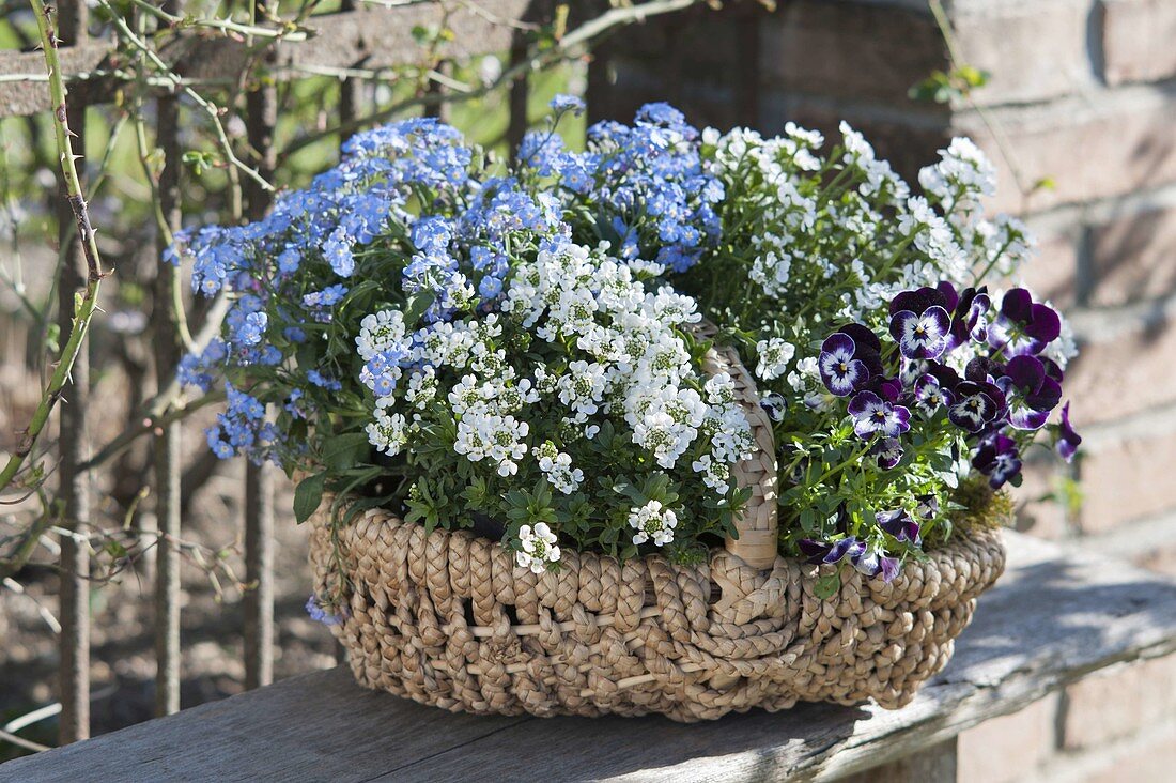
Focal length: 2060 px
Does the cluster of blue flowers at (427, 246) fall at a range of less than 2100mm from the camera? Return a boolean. True
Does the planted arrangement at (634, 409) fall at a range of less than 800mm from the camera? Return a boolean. False
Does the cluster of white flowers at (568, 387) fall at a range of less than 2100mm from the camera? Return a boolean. True
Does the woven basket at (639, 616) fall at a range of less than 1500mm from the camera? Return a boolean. True
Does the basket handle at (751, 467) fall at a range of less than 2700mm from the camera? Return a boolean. True
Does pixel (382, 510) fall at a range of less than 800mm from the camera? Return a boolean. False
